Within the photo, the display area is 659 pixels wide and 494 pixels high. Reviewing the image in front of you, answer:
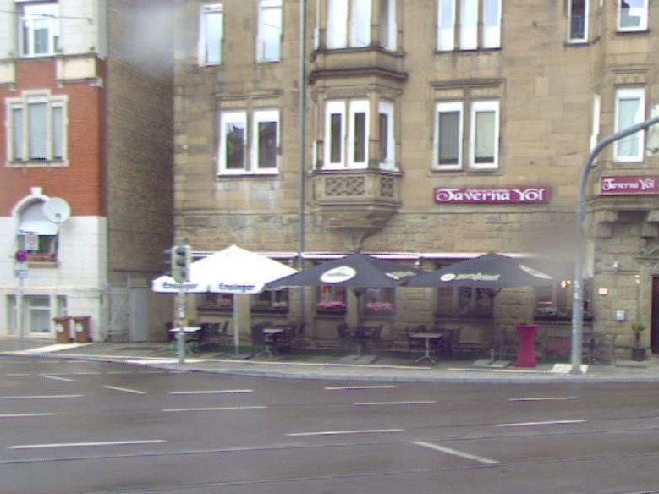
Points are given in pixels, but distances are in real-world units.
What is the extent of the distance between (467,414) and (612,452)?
113 inches

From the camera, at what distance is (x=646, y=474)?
7.60 meters

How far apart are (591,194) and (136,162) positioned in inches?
681

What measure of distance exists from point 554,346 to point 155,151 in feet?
57.8

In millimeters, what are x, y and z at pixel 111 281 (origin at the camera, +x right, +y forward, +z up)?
(-7781, 30659, -1238)

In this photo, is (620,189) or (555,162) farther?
(555,162)

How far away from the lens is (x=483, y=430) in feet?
32.2

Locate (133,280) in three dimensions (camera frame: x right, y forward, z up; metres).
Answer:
(-7.31, 32.07, -1.25)

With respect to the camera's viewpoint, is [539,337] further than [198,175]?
No

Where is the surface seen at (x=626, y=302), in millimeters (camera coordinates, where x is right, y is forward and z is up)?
(8742, 23860, -1546)

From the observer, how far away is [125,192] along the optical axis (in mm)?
31886

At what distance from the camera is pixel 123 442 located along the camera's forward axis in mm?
8415

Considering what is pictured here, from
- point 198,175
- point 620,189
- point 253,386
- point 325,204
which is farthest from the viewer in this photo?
point 198,175

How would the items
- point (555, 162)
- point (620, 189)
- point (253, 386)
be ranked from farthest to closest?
point (555, 162) > point (620, 189) > point (253, 386)

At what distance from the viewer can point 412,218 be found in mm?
26111

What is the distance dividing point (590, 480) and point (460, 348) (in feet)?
58.9

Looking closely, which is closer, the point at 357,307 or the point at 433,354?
the point at 433,354

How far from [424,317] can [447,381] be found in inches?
355

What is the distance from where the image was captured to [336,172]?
26211 mm

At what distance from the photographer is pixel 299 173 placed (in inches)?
1081

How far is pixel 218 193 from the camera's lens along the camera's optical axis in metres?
28.5

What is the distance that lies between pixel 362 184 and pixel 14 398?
15.4m

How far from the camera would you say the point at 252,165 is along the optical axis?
28250 millimetres
